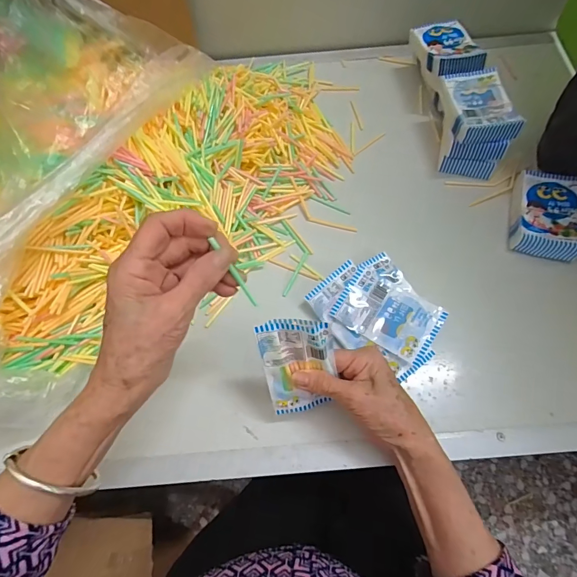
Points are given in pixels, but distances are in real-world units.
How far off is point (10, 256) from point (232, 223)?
228 millimetres

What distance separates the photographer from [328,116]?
0.564 m

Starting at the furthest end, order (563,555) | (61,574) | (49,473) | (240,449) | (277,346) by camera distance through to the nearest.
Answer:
(563,555) → (61,574) → (240,449) → (277,346) → (49,473)

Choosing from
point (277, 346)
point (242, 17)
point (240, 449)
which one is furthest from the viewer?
point (242, 17)

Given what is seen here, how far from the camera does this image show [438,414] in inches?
14.54

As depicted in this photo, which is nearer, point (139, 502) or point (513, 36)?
point (513, 36)

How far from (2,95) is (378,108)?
47.6 centimetres

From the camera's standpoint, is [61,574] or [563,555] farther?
[563,555]

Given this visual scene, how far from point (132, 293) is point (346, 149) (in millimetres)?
397

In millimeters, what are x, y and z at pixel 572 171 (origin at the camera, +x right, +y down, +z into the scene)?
(330, -136, 430)

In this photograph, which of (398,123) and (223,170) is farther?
(398,123)

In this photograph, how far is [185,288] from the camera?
0.242 m

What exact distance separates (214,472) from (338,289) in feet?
0.734

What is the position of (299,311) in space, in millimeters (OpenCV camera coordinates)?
(12, 27, 419)

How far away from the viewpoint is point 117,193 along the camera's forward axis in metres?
0.441

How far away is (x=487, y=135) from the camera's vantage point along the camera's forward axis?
17.51 inches

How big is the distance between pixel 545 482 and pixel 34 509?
108.7 cm

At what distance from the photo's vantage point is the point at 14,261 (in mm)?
362

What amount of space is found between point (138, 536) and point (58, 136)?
1.662 ft

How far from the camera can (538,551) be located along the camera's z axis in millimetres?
841

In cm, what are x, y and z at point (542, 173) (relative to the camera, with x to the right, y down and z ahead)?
(31.6, -14.3, 46.1)

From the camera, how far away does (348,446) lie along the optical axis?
36.0cm

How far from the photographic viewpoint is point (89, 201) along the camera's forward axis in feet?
1.397
